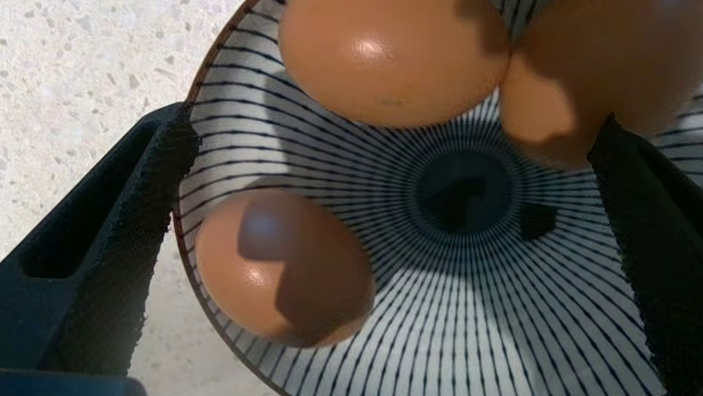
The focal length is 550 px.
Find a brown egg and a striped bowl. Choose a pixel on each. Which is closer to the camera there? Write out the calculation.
Brown egg: at (281, 256), depth: about 15.2 cm
Striped bowl: at (494, 355), depth: about 19.9 cm
Depths: 15.2 < 19.9
Closer: brown egg
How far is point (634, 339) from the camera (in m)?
0.18
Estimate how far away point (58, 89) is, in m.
0.18
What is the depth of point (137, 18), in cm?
17.5
